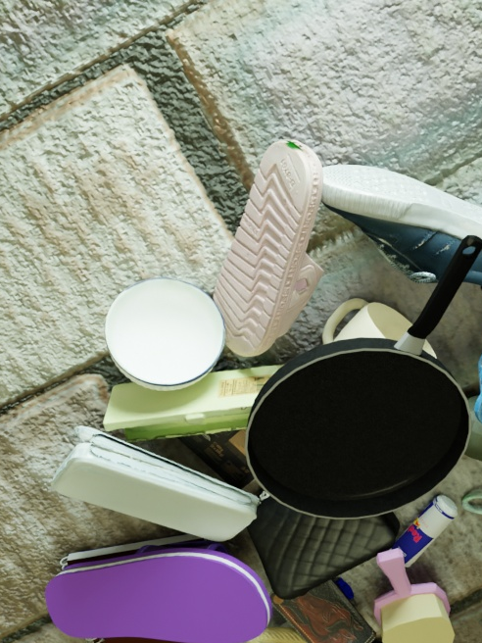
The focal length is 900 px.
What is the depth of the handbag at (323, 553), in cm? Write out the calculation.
Edges: (247, 533), (399, 533)
True size ≈ 17.5 cm
Size in the image = 399 − 247 = 152 px
Depth = focal length × true size / size in the image = 900 × 17.5 / 152 = 103.6 cm
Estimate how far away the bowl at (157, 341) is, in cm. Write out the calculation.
Edges: (104, 333), (225, 333)
True size ≈ 12.3 cm
Size in the image = 225 − 104 = 121 px
Depth = focal length × true size / size in the image = 900 × 12.3 / 121 = 91.5 cm
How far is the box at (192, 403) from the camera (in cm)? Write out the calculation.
Edges: (104, 428), (278, 367)
True size ≈ 19.5 cm
Size in the image = √((278 − 104)² + (428 − 367)²) = 184 px
Depth = focal length × true size / size in the image = 900 × 19.5 / 184 = 95.4 cm
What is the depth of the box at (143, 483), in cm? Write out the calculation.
Edges: (66, 457), (243, 530)
True size ≈ 20.0 cm
Size in the image = √((243 − 66)² + (530 − 457)²) = 191 px
Depth = focal length × true size / size in the image = 900 × 20.0 / 191 = 94.2 cm
